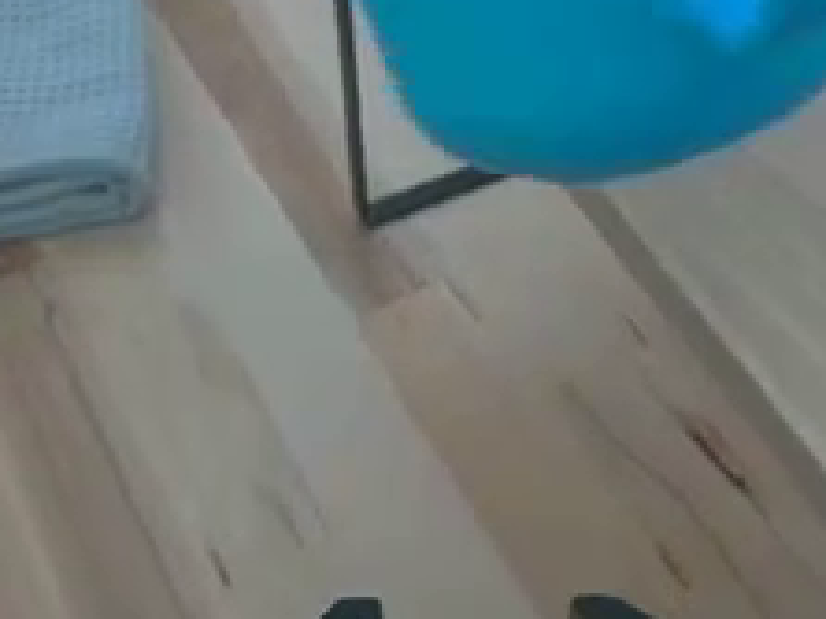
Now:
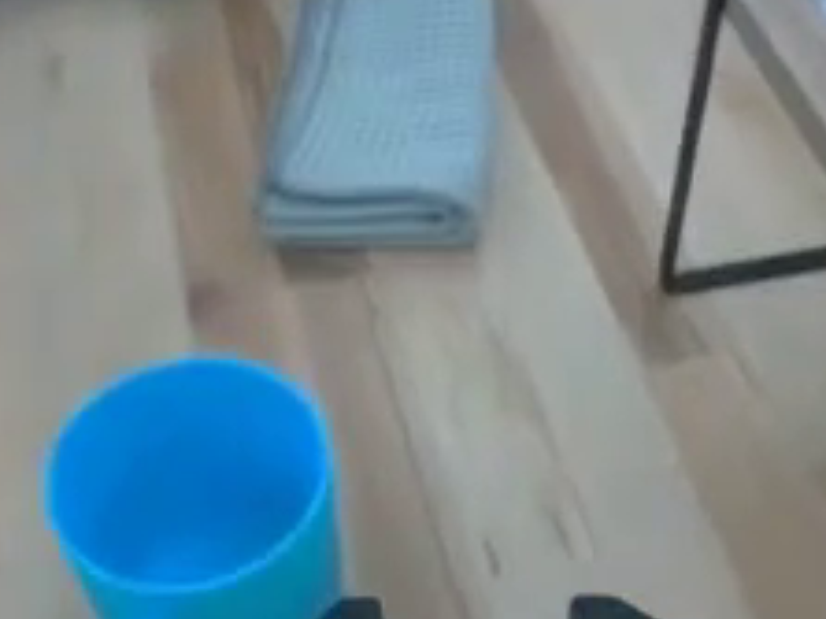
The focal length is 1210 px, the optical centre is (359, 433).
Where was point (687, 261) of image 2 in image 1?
[380, 186]
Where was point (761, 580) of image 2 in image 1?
[511, 528]
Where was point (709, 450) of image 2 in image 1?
[436, 394]
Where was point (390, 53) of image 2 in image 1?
[22, 8]
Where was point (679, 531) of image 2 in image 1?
[418, 492]
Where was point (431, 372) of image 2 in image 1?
[123, 366]
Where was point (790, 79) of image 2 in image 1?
out of view
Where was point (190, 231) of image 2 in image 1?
out of view
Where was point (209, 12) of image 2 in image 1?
out of view
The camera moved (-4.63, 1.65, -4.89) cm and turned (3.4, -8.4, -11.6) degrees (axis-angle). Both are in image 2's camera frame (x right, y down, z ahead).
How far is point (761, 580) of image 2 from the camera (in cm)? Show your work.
In image 1: (511, 528)
Lens distortion: small
Without the rotation = (511, 528) rotated by (-3.4, 8.4, 11.6) degrees = (666, 652)
Disparity in x = 666 - 761 = -95 px
Pixels from centre = 666 - 359 = 307 px
Depth = (focal length * move right - pixels from centre * move ahead) / disparity = (1210 * (-4.63) - 307 * (-4.89)) / (-95) = (-5602.3 - (-1501.23)) / (-95) = -4101.07 / (-95) = 43.2 cm
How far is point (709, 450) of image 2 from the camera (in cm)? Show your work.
In image 1: (436, 394)
Lens distortion: small
Without the rotation = (436, 394) rotated by (-3.4, 8.4, 11.6) degrees = (615, 500)
Disparity in x = 615 - 709 = -94 px
Pixels from centre = 615 - 359 = 256 px
Depth = (focal length * move right - pixels from centre * move ahead) / disparity = (1210 * (-4.63) - 256 * (-4.89)) / (-94) = (-5602.3 - (-1251.84)) / (-94) = -4350.46 / (-94) = 46.3 cm
